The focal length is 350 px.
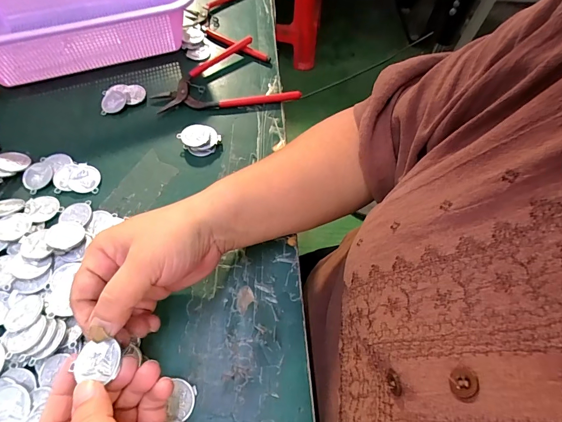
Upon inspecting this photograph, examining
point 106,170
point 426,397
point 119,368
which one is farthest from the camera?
point 106,170

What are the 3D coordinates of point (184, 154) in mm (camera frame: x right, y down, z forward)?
(-102, -60, 362)

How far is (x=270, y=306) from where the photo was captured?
288 mm

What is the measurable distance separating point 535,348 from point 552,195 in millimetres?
71

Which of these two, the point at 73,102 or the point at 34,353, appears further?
the point at 73,102

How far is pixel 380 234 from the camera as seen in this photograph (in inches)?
9.23

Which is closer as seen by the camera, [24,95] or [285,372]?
[285,372]

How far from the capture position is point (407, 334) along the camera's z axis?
0.193m

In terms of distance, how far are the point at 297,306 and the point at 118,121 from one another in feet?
0.910

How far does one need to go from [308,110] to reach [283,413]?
1.349 metres

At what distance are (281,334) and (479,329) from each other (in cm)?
14.8

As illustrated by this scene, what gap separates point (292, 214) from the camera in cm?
28.4

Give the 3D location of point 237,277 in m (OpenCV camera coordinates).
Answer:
(-0.038, 0.057, 0.298)

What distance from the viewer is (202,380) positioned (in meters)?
0.258

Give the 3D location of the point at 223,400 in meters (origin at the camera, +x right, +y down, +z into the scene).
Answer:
(-0.043, 0.139, 0.252)

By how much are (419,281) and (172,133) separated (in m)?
0.293

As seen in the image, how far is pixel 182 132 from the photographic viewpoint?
36.3cm

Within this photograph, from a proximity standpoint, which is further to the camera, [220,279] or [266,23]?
[266,23]

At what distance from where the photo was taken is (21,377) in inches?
9.60

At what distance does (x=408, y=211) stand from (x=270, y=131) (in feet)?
0.683

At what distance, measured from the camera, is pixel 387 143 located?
29.8 centimetres

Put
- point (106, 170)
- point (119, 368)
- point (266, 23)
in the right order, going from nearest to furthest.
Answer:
point (119, 368) < point (106, 170) < point (266, 23)

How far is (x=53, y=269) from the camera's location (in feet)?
0.935
